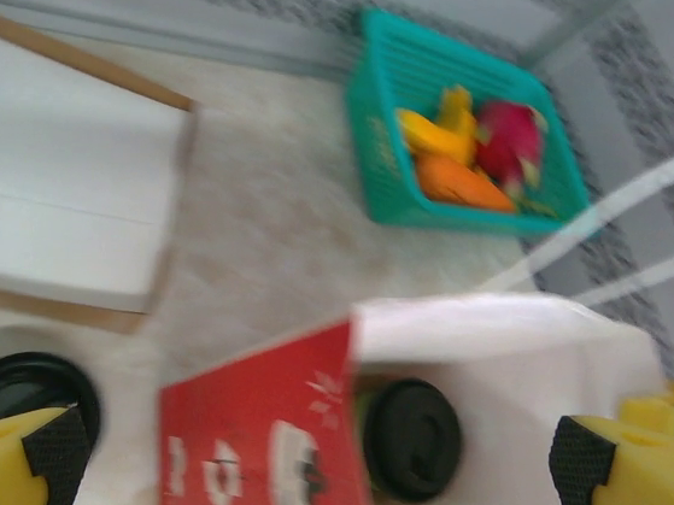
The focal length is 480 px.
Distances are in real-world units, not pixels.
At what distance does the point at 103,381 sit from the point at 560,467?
34.2 centimetres

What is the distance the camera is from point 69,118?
14.56 inches

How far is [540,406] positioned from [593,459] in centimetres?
26.8

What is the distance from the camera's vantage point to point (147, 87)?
1.345 ft

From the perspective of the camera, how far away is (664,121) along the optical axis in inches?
25.73

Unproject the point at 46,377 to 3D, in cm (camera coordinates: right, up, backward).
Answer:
(-19.7, -8.5, -30.8)

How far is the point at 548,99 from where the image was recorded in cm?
72.1

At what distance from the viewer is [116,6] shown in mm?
475

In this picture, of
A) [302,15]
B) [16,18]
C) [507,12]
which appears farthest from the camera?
[507,12]

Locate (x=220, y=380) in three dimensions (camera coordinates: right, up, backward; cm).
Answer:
(-6.5, -7.1, -25.9)

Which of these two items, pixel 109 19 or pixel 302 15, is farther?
pixel 302 15

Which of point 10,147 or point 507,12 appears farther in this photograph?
point 507,12

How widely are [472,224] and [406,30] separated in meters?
0.251

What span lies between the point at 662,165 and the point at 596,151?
0.300 ft

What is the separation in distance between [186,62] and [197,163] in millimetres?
125

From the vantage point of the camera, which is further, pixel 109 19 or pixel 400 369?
pixel 109 19

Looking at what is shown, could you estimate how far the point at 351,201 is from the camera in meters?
0.567

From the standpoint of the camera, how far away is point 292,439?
0.201 metres

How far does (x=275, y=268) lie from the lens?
47.3cm

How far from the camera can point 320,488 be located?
0.185m

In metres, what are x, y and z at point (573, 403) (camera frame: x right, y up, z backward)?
(0.152, -0.097, -0.308)

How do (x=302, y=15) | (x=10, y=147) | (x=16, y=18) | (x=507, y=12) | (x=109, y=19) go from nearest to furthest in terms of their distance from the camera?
(x=10, y=147) → (x=16, y=18) → (x=109, y=19) → (x=302, y=15) → (x=507, y=12)

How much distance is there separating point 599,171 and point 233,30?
1.826ft
